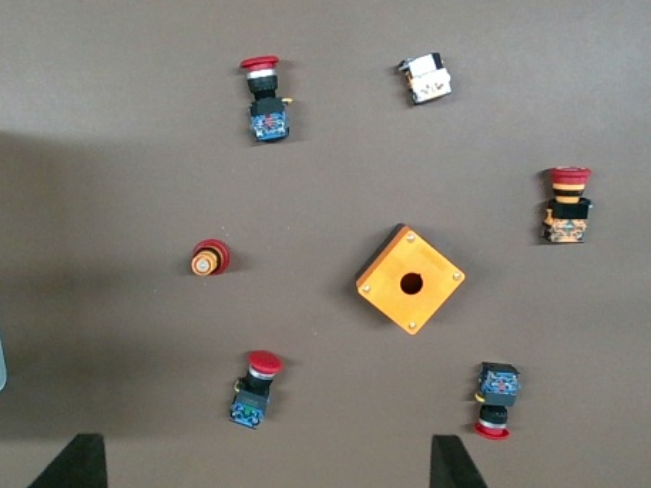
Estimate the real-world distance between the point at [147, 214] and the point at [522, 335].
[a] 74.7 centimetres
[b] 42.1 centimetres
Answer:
[b]
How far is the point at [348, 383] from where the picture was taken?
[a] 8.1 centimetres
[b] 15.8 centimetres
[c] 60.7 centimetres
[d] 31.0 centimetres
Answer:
[c]
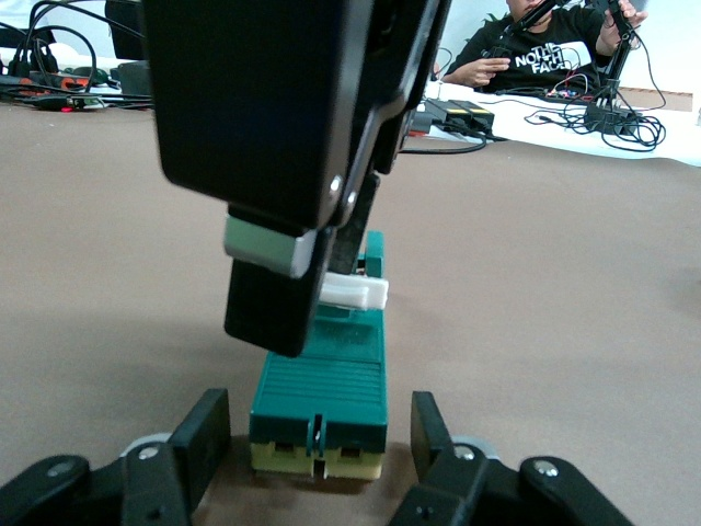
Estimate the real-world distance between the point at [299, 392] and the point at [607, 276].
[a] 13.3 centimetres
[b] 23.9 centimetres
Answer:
[b]
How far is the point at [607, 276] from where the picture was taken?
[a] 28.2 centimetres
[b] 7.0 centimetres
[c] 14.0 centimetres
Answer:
[a]
